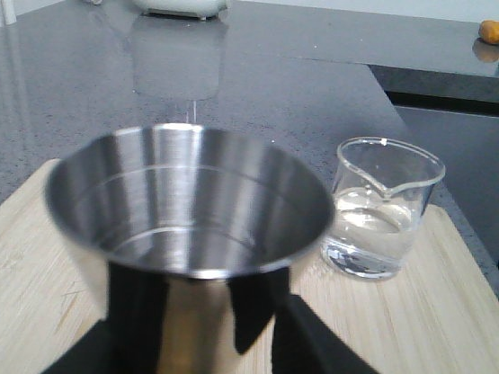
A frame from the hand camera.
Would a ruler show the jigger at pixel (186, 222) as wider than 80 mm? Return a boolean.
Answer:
False
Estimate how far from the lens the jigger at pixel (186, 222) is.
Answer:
4.1 in
